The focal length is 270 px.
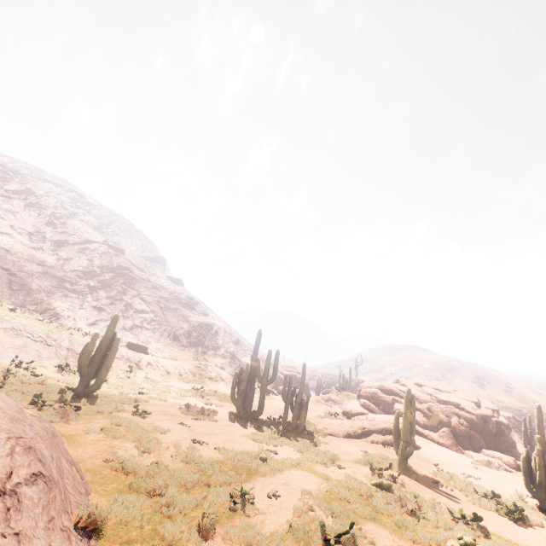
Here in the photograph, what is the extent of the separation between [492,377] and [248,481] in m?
86.8

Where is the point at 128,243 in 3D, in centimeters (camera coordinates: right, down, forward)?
(-3976, -809, 7506)

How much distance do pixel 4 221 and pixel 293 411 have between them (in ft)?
210

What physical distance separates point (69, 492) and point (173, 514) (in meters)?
2.20

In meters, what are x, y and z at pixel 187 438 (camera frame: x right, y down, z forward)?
(-3.24, 6.26, 10.30)

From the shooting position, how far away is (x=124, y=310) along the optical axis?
43000mm

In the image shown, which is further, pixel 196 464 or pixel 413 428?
pixel 413 428

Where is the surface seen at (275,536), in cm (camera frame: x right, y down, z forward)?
(6, 549, 570)

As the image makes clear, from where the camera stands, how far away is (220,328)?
5372 cm

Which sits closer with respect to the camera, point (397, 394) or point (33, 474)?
point (33, 474)

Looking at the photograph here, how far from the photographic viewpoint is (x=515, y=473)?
1661cm

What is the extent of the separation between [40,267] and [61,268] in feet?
10.5

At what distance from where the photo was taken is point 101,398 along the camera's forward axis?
44.9 ft

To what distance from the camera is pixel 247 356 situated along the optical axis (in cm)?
5325

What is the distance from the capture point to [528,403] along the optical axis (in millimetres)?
58594

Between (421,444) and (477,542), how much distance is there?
13.6m

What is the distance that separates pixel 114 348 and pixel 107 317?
30317mm

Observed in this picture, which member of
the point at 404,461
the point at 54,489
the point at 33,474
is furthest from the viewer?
the point at 404,461

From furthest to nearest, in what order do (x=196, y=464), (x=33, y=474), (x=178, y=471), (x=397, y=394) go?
(x=397, y=394)
(x=196, y=464)
(x=178, y=471)
(x=33, y=474)

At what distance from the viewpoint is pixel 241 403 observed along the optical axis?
55.7ft

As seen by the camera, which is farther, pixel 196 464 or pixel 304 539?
pixel 196 464

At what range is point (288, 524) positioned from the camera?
636cm

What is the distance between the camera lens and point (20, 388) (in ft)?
37.7
